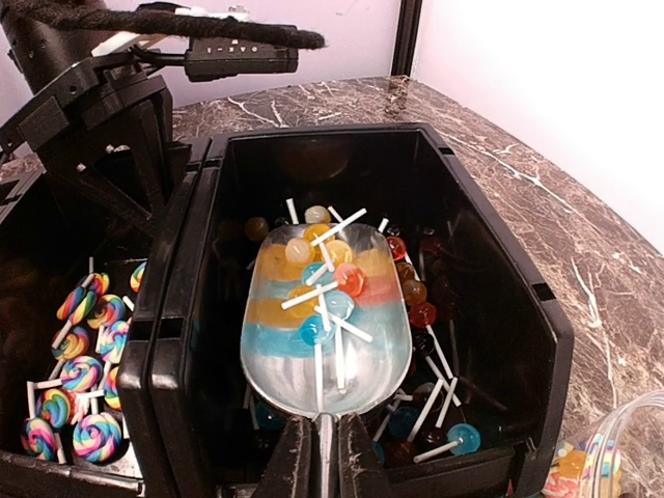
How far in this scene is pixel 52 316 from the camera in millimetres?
166

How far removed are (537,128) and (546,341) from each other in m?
0.491

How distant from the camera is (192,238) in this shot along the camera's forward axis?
0.383 feet

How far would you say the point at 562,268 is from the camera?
27.3 centimetres

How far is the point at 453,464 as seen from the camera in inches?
3.57

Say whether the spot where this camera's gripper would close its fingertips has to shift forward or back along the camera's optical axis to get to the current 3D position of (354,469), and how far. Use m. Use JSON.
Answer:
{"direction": "back", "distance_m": 0.032}

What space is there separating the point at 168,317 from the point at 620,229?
18.53 inches

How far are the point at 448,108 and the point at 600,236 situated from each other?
1.017ft

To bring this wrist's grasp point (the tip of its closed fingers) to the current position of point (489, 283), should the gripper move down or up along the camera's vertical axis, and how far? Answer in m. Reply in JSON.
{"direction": "up", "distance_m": 0.039}

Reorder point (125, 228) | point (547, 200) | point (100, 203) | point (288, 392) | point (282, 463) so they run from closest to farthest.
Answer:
point (282, 463), point (288, 392), point (100, 203), point (125, 228), point (547, 200)

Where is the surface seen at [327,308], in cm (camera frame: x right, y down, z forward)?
(0.2, 2.3, 13.5)

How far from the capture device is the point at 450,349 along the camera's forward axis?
162 millimetres

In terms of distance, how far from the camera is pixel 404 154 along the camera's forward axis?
18.7 centimetres

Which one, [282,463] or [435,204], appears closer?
[282,463]

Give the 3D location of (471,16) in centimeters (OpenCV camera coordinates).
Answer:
(25.0, -39.1, 47.1)

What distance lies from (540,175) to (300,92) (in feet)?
1.186

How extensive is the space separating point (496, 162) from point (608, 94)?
0.642 feet

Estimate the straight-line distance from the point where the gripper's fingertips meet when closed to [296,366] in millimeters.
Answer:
25

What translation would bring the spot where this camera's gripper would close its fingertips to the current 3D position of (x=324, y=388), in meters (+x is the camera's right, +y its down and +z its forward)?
(0.000, -0.008, 0.013)

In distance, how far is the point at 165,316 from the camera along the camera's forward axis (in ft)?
0.303

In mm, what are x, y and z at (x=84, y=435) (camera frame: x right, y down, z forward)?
(-110, 86, 123)

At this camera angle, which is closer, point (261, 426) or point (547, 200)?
point (261, 426)

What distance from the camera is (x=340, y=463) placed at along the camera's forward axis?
0.066 m

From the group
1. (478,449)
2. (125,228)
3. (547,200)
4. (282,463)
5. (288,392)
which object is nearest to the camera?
(282,463)

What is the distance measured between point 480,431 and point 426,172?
12.7 cm

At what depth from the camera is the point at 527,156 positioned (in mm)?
423

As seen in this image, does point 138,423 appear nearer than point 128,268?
Yes
